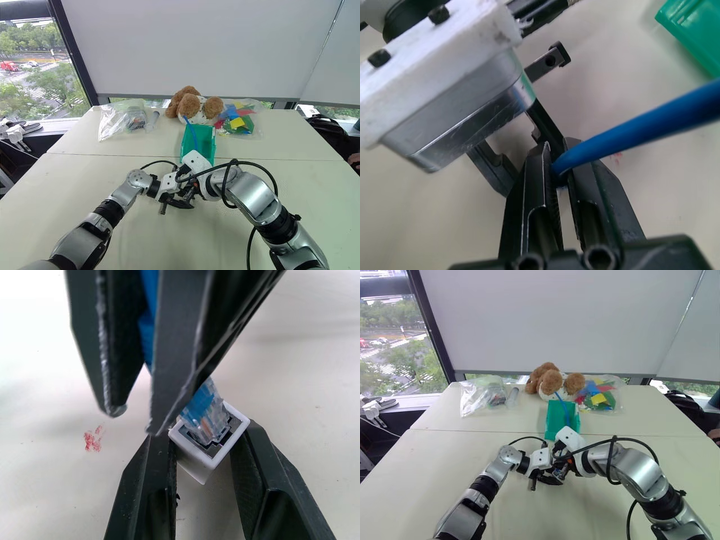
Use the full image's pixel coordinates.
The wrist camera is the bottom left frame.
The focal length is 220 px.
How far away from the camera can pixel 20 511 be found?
0.278 feet

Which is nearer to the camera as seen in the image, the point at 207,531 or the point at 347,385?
the point at 207,531

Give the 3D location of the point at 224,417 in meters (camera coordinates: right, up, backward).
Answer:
(0.016, -0.004, -0.078)

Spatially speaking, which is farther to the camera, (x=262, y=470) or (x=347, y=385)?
(x=347, y=385)

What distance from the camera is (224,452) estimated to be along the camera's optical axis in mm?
74

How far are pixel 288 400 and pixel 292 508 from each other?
67 millimetres

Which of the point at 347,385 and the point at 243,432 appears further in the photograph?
the point at 347,385

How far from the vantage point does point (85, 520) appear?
0.272 ft

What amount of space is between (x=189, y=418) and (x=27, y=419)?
8.6 cm

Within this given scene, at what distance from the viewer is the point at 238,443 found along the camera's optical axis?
8.0cm

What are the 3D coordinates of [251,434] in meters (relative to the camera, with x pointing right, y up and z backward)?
(0.024, -0.010, -0.075)

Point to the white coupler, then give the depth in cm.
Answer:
[207, 449], 7.6 cm

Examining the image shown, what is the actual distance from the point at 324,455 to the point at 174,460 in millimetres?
67

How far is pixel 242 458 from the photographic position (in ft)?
0.243

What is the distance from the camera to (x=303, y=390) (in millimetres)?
114

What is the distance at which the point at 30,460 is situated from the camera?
0.096m

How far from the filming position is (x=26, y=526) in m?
0.082

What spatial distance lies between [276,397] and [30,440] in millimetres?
120
